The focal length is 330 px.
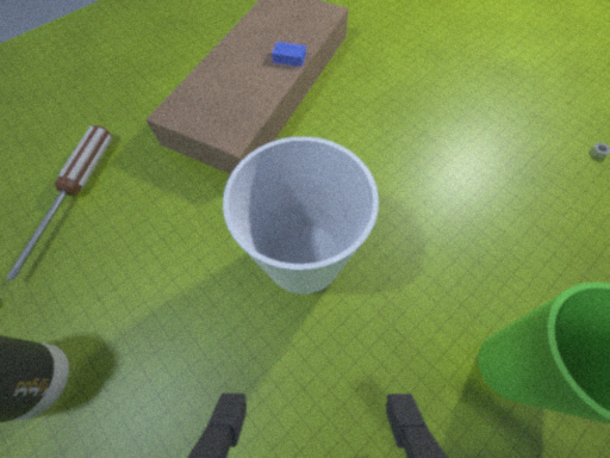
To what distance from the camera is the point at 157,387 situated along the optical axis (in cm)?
23.5

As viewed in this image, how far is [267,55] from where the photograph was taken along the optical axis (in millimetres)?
341

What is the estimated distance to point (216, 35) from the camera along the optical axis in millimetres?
416

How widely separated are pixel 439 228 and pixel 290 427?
0.198m

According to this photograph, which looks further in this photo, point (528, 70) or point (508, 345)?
point (528, 70)

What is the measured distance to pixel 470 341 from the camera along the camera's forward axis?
24.5 centimetres

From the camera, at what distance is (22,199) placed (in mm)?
309

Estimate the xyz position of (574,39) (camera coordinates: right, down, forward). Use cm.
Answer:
(33.0, -23.1, 39.9)

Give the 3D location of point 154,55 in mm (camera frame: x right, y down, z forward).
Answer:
(-184, -212, 400)

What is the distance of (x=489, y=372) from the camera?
222mm

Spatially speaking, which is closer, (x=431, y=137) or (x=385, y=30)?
(x=431, y=137)

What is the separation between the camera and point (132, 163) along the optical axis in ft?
1.067

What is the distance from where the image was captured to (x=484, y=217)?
0.292 metres

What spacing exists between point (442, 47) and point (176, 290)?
1.331 ft

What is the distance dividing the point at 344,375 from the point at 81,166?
29.5 cm

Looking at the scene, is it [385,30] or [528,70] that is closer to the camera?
[528,70]

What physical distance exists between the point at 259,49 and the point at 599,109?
0.368 meters

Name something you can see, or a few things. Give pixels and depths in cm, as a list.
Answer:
- box [249,82]: 32.3 cm
- block [288,54]: 32.6 cm
- cup [300,210]: 27.0 cm
- nut [599,150]: 31.4 cm
- screwdriver [70,181]: 29.6 cm
